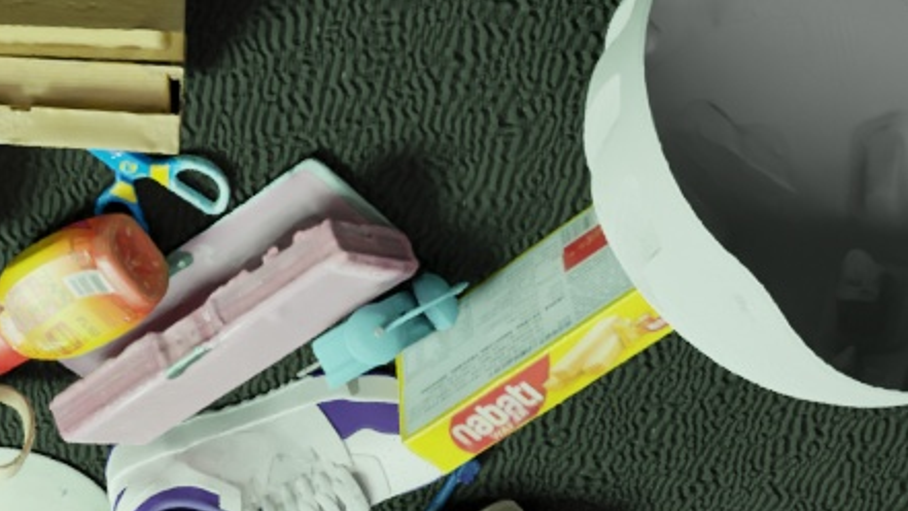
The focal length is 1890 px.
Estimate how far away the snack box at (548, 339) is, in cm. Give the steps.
Edges: (400, 430), (629, 280)
Real size ≈ 16.2 cm
Size in the image = √((629 - 400)² + (430 - 280)²) = 274 px
Distance = focal length × real size / size in the image = 1890 × 16.2 / 274 = 111.7 cm
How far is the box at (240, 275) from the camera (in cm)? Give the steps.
Edges: (51, 415), (375, 209)
Real size ≈ 23.3 cm
Size in the image = √((375 - 51)² + (415 - 209)²) = 384 px
Distance = focal length × real size / size in the image = 1890 × 23.3 / 384 = 114.7 cm
